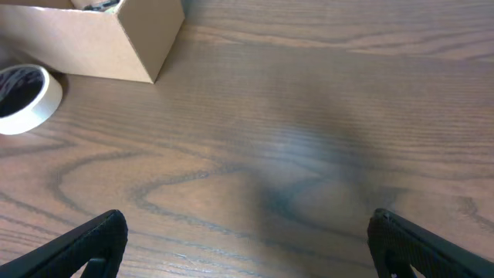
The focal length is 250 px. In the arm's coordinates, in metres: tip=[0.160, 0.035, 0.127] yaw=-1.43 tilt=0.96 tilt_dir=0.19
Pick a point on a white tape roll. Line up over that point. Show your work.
White tape roll: pixel (26, 111)
Spot straight below the gripper: (255, 260)
Offset right in the image ≈ -0.263 m
Offset up in the image ≈ 0.151 m
Image right, in the arm's axes = (cos(yaw), sin(yaw)) = (cos(-1.43), sin(-1.43)) = (0.140, -0.990)
Image up, in the arm's axes = (-sin(yaw), cos(yaw)) = (0.990, 0.140)
Move = offset right × image right + offset up × image up = -0.263 × (0.140, -0.990) + 0.151 × (0.990, 0.140) = (0.113, 0.282) m
New position = tip + move = (0.160, 0.035) + (0.113, 0.282) = (0.273, 0.317) m
Distance to move = √(0.113² + 0.282²) = 0.304 m
Lined up already (within 0.02 m)? 0.304 ≥ 0.02, so no
